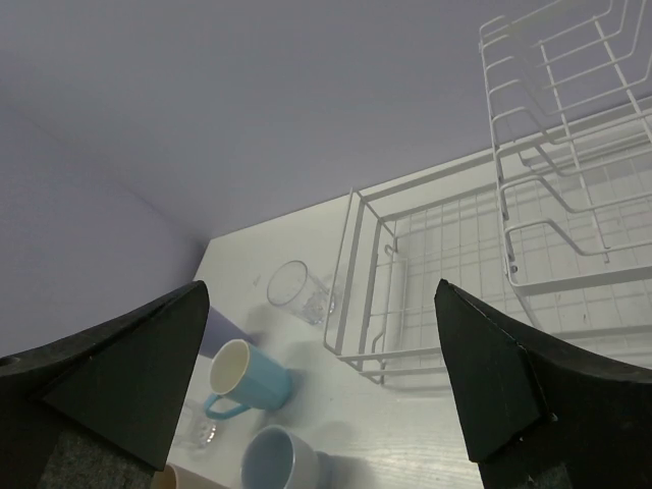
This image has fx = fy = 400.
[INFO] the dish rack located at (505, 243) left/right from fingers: 0.122m right.
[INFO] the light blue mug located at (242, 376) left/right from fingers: 0.121m left.
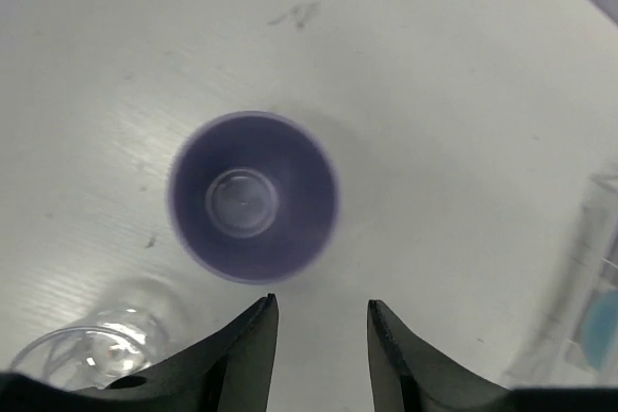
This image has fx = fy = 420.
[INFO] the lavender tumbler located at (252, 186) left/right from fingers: 0.065m left.
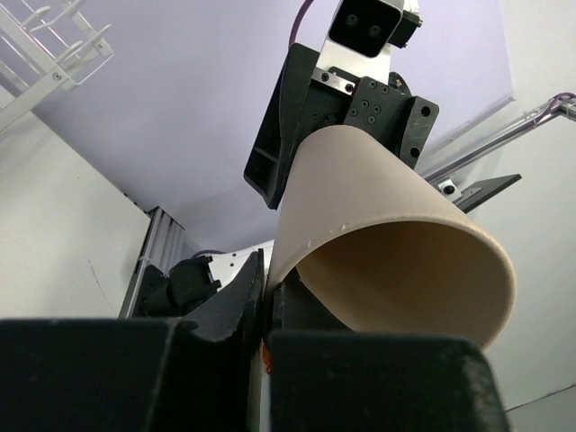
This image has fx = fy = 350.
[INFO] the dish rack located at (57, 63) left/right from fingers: 0.226m left.
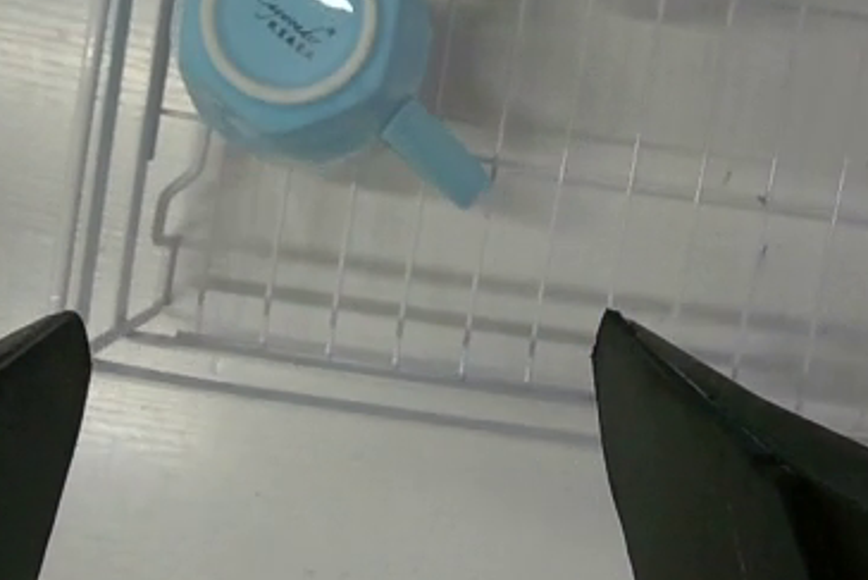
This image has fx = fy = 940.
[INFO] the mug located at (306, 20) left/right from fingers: 0.012m left.
